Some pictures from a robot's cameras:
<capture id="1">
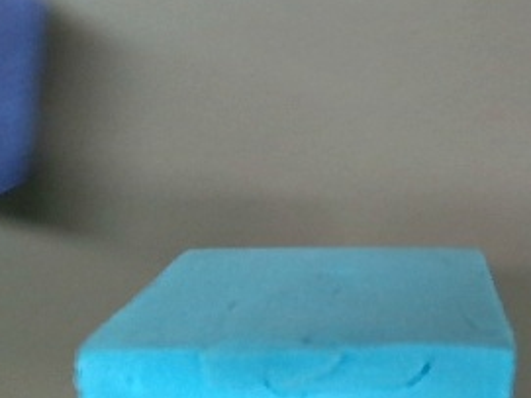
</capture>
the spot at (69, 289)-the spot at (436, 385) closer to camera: The spot at (436, 385)
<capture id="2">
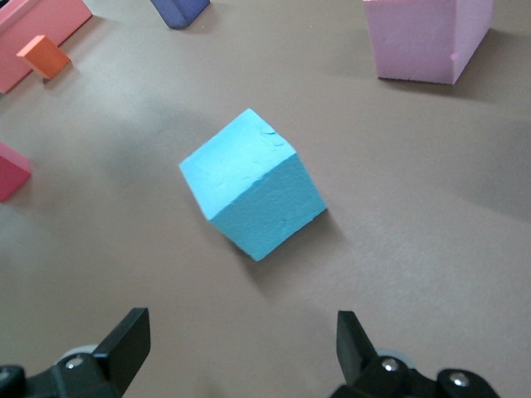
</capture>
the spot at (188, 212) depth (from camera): 27.4 centimeters
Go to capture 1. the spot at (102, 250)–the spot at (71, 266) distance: 1.2 centimeters
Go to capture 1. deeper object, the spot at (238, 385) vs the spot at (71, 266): The spot at (71, 266)
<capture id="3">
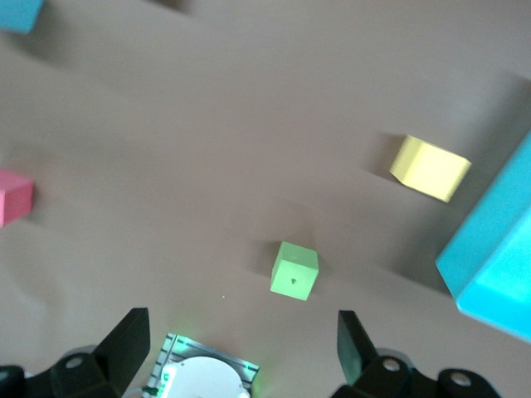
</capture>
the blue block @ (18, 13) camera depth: 41.1 centimeters
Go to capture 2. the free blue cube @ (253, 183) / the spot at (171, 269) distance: 11.9 centimeters
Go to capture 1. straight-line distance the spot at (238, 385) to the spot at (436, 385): 2.7 centimeters
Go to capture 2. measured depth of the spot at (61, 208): 37.4 centimeters
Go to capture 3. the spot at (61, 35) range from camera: 44.8 centimeters
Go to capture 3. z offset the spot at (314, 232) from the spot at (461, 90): 9.2 centimeters
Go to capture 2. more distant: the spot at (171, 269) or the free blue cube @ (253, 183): The spot at (171, 269)
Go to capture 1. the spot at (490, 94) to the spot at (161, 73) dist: 9.9 centimeters
